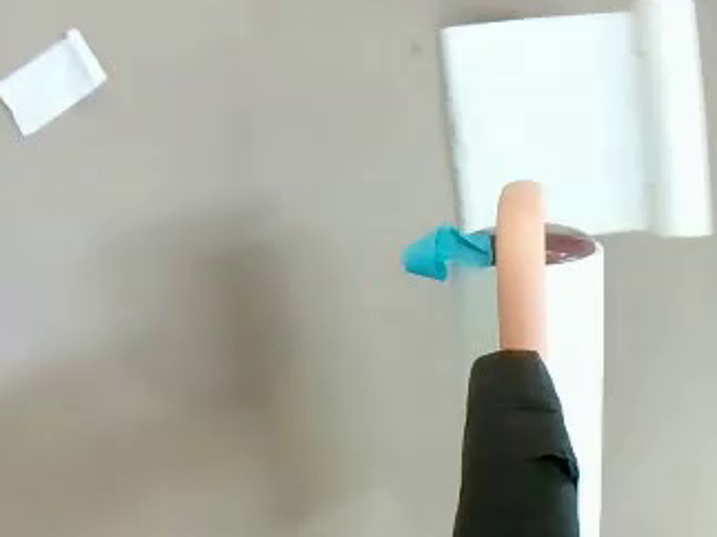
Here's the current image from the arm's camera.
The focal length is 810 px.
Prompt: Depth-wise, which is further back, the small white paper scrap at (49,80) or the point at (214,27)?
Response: The point at (214,27) sits farther back.

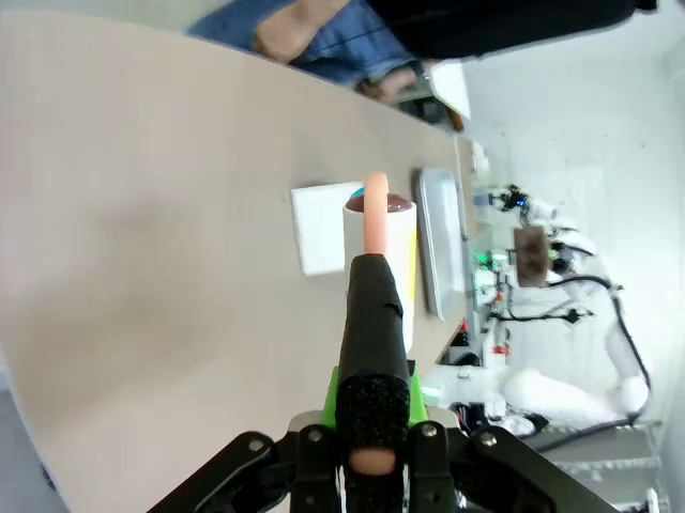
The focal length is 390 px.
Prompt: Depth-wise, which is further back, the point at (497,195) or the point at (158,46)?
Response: The point at (497,195) sits farther back.

